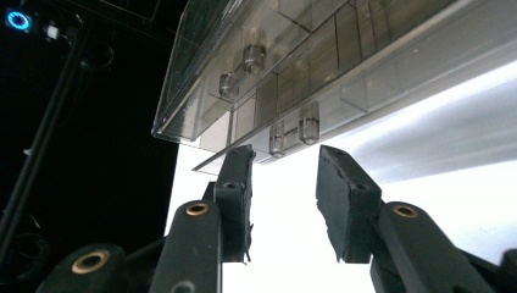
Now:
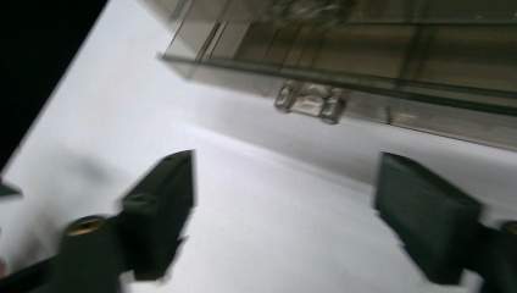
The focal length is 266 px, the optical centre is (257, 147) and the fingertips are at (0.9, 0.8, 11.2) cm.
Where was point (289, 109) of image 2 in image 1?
[282, 152]
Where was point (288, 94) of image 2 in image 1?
[276, 140]
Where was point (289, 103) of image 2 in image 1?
[281, 146]
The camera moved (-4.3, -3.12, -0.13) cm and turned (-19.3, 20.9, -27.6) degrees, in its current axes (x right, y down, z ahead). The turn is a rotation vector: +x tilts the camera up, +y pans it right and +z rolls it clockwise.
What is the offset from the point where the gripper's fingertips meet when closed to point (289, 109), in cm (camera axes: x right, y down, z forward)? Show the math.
Match in image 1: (282, 152)
Lens distortion: small
Without the rotation = (282, 152) rotated by (19.3, -20.9, 27.6) degrees = (202, 48)
Disparity in x = 202 - 289 = -87 px
Pixels from centre = 202 - 257 = -55 px
Depth = (focal length * move right - pixels from centre * move ahead) / disparity = (266 * (-4.3) - (-55) * (-0.13)) / (-87) = (-1143.8 - 7.15) / (-87) = -1150.95 / (-87) = 13.2 cm
Right of the camera = (x - centre x) * depth / focal length = (289 - 257) * 13.2 / 266 = 1.6 cm
Down from the camera = (y - centre y) * depth / focal length = (109 - 147) * 13.2 / 266 = -1.9 cm
Offset = (right, down, depth) - fingertips = (1.6, -1.9, 13.2) - (0.9, 0.8, 11.2) = (0.7, -2.7, 2.0) cm
If I closed now, would that point be between the fingertips? no
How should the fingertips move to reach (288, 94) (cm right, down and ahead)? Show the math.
Match in image 1: (276, 140)
Lens distortion: small
Without the rotation = (276, 140) rotated by (19.3, -20.9, 27.6) degrees = (202, 33)
Disparity in x = 202 - 288 = -86 px
Pixels from centre = 202 - 257 = -55 px
Depth = (focal length * move right - pixels from centre * move ahead) / disparity = (266 * (-4.3) - (-55) * (-0.13)) / (-86) = (-1143.8 - 7.15) / (-86) = -1150.95 / (-86) = 13.4 cm
Right of the camera = (x - centre x) * depth / focal length = (288 - 257) * 13.4 / 266 = 1.6 cm
Down from the camera = (y - centre y) * depth / focal length = (94 - 147) * 13.4 / 266 = -2.7 cm
Offset = (right, down, depth) - fingertips = (1.6, -2.7, 13.4) - (0.9, 0.8, 11.2) = (0.7, -3.5, 2.2) cm
If I closed now, would that point be between the fingertips? no
